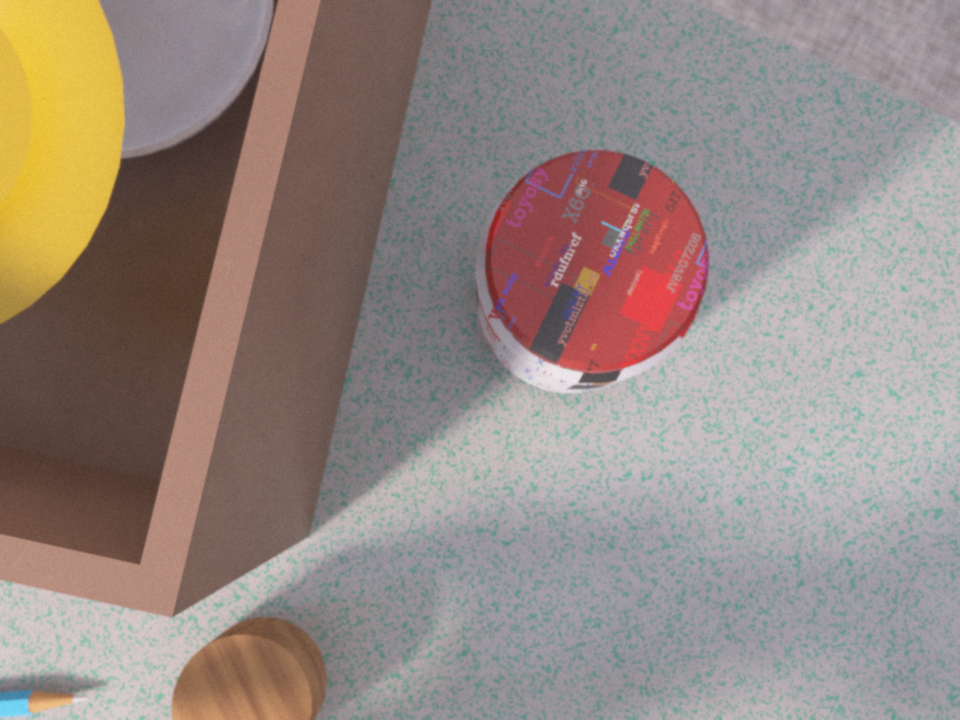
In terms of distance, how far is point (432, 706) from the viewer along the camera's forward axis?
37.3cm

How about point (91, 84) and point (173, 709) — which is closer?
point (91, 84)

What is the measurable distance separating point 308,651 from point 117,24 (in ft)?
0.949

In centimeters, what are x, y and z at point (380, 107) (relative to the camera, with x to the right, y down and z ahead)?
(-3.8, -9.7, 33.3)

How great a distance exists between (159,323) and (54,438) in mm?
67

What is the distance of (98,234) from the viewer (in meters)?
0.388

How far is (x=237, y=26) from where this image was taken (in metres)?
0.386

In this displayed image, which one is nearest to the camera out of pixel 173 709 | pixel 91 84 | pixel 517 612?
pixel 91 84

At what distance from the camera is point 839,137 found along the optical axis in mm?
395

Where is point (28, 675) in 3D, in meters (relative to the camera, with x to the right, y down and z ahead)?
(-0.194, 0.136, 0.374)

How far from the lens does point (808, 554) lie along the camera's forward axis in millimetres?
379

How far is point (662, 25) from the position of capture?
1.311ft

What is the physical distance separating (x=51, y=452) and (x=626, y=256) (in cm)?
26.3

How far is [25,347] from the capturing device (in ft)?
1.258

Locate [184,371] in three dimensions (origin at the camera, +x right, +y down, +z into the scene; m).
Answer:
(-0.130, 0.005, 0.383)

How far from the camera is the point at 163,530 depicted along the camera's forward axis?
21.2 centimetres

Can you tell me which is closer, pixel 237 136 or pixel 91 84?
pixel 91 84

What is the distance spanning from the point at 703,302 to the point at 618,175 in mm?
112

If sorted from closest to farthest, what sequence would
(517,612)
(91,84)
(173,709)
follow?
1. (91,84)
2. (173,709)
3. (517,612)

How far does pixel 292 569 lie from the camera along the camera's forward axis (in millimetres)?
378

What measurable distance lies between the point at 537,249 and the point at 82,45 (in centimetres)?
15.3

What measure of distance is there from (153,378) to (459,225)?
5.95 inches
